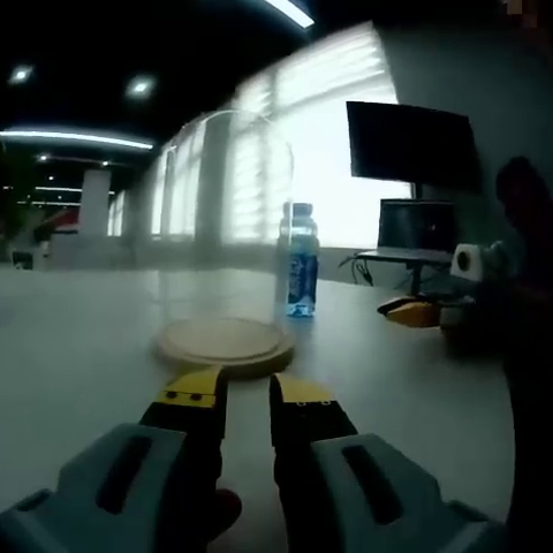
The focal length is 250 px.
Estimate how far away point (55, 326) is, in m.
0.29
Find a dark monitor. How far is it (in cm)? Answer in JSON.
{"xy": [410, 224], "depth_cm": 94.6}
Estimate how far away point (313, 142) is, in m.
1.56
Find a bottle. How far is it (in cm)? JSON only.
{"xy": [303, 236], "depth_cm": 44.1}
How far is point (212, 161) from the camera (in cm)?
20.7
